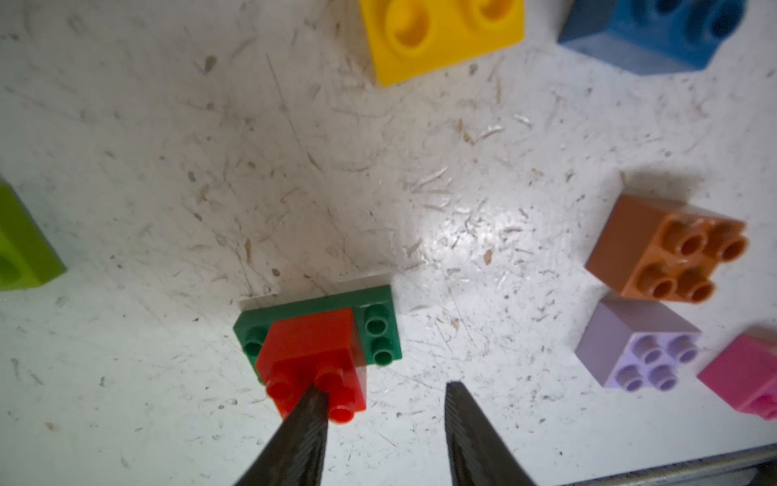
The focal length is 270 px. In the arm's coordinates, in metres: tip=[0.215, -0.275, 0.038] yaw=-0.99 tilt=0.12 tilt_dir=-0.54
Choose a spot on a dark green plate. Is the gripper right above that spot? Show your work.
Dark green plate: pixel (376, 332)
Going straight down, the gripper lands at: (382, 356)
Error right in the picture ≈ -0.003 m
Error up in the picture ≈ 0.012 m
Picture right, in the arm's axes = (cos(yaw), sin(yaw)) = (cos(-0.99), sin(-0.99)) = (0.549, -0.836)
Picture up, in the arm's axes = (-sin(yaw), cos(yaw)) = (0.836, 0.549)
Move = error right * picture right + error up * picture up = -0.003 * (0.549, -0.836) + 0.012 * (0.836, 0.549) = (0.008, 0.009) m
Target = tip + move = (0.215, -0.275) + (0.008, 0.009) = (0.223, -0.266) m
Distance to move = sqrt(0.008^2 + 0.009^2) = 0.012 m
Lined up (within 0.02 m)? 0.012 < 0.02, so yes
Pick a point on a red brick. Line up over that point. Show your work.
Red brick: pixel (313, 358)
Going straight down, the gripper lands at: (382, 356)
Error right in the picture ≈ -0.024 m
Error up in the picture ≈ 0.018 m
Picture right, in the arm's axes = (cos(yaw), sin(yaw)) = (cos(-0.99), sin(-0.99)) = (0.549, -0.836)
Picture up, in the arm's axes = (-sin(yaw), cos(yaw)) = (0.836, 0.549)
Move = error right * picture right + error up * picture up = -0.024 * (0.549, -0.836) + 0.018 * (0.836, 0.549) = (0.002, 0.030) m
Target = tip + move = (0.215, -0.275) + (0.002, 0.030) = (0.217, -0.245) m
Distance to move = sqrt(0.002^2 + 0.030^2) = 0.030 m
Lined up to begin with (within 0.02 m)? 0.030 >= 0.02, so no
